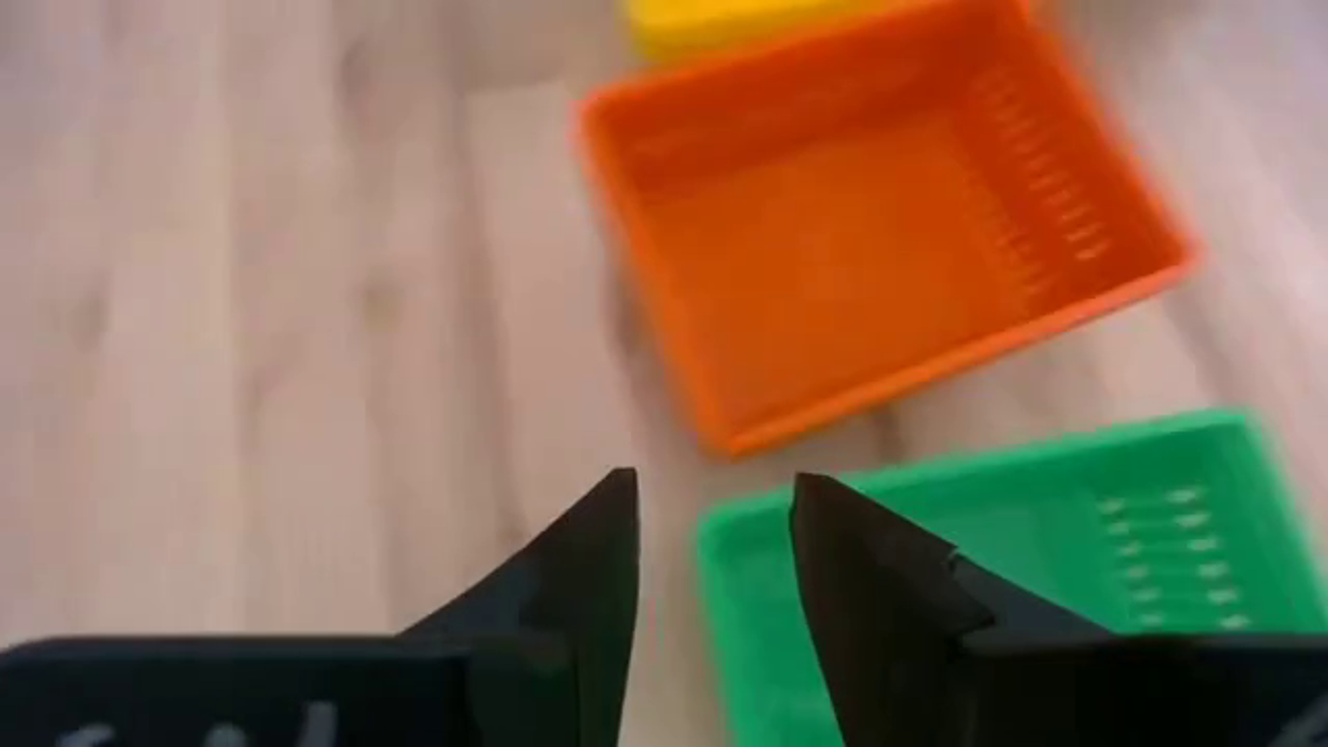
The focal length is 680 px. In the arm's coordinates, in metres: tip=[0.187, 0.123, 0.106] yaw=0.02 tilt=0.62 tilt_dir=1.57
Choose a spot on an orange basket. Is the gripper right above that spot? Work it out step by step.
Orange basket: pixel (872, 229)
Where the gripper would land: (685, 526)
Offset right in the image: about 0.072 m
Offset up in the image: about 0.111 m
Image right, in the arm's axes = (cos(yaw), sin(yaw)) = (cos(0.02), sin(0.02)) = (1.000, 0.020)
Image up, in the arm's axes = (-sin(yaw), cos(yaw)) = (-0.020, 1.000)
Move = offset right * image right + offset up * image up = 0.072 * (1.000, 0.020) + 0.111 * (-0.020, 1.000) = (0.070, 0.112) m
Goal = tip + move = (0.187, 0.123) + (0.070, 0.112) = (0.257, 0.235) m
Length of the move = sqrt(0.070^2 + 0.112^2) = 0.132 m
Lined up (within 0.02 m)? 0.132 >= 0.02, so no
